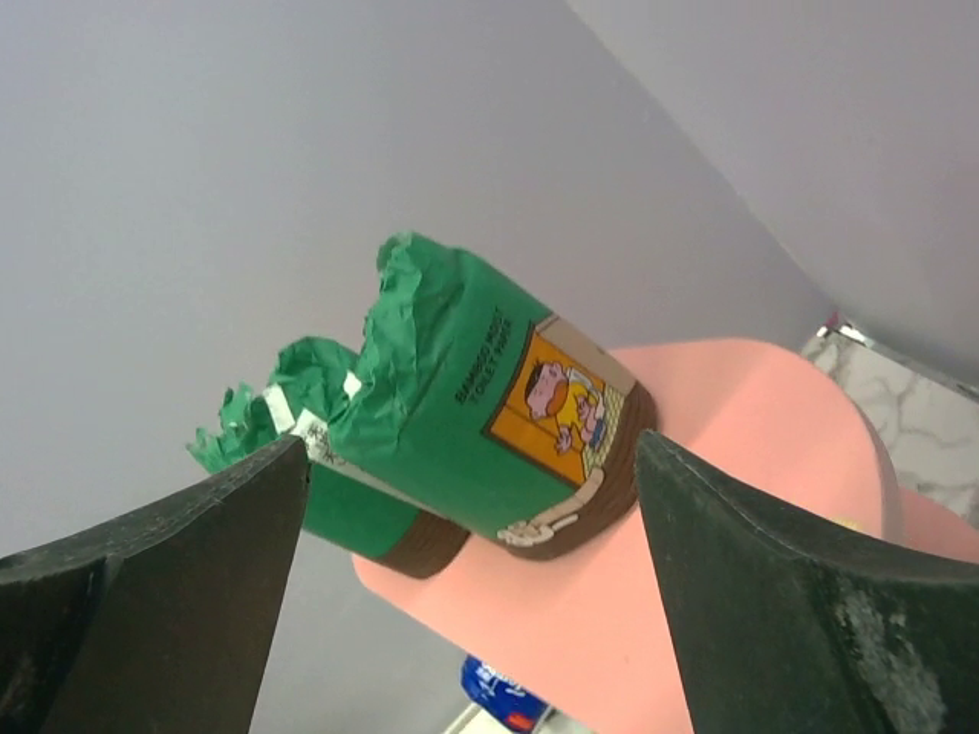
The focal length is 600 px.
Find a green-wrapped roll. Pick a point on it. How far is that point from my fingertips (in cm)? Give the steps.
Where the fingertips would meet: at (469, 449), depth ≈ 14.9 cm
Green-wrapped roll: at (491, 412), depth ≈ 23.4 cm
Ahead = object depth - fingertip depth = 23.4 - 14.9 = 8.5 cm
Right of the fingertips ≈ 0.5 cm
Down from the fingertips ≈ -0.3 cm
Distance = √(ahead² + right² + down²) = √(8.5² + 0.5² + (-0.3)²) = 8.5 cm
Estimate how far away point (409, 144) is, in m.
0.486
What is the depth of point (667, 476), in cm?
12.1
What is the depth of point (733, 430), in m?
0.253
